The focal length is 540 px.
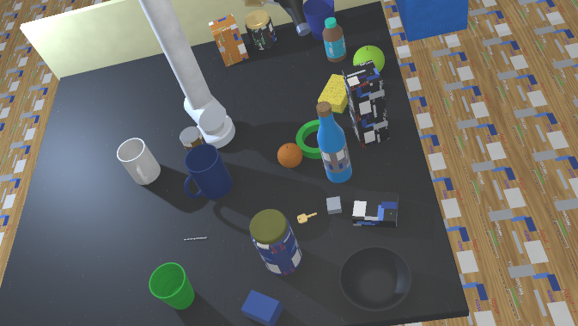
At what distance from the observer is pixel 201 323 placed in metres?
1.128

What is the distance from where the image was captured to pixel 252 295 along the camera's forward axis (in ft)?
3.626

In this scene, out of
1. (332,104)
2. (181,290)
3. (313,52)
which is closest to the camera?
(181,290)

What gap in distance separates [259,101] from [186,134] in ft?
0.928

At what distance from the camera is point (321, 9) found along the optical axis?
1.587 metres

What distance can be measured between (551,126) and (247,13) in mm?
1248

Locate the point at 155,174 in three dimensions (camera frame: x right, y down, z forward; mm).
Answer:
(-352, 29, 1395)

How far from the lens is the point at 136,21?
1.628 metres

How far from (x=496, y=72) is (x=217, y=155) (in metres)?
1.532

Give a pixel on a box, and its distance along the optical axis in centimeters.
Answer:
[228,39], 154.9 centimeters

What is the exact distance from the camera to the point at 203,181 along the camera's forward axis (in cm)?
126.5

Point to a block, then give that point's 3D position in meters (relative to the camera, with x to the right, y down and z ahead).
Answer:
[333, 205], at (0.099, 0.095, 1.219)

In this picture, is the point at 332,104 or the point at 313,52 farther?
the point at 313,52

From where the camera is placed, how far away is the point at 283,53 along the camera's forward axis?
1.595 metres

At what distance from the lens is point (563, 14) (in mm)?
2446

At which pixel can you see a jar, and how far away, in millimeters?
(260,29), 1563 millimeters

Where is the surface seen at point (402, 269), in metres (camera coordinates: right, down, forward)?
(0.224, 0.212, 1.085)

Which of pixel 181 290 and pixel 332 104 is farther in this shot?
pixel 332 104

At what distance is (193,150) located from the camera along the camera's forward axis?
129.0cm

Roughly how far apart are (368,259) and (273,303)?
0.215 meters
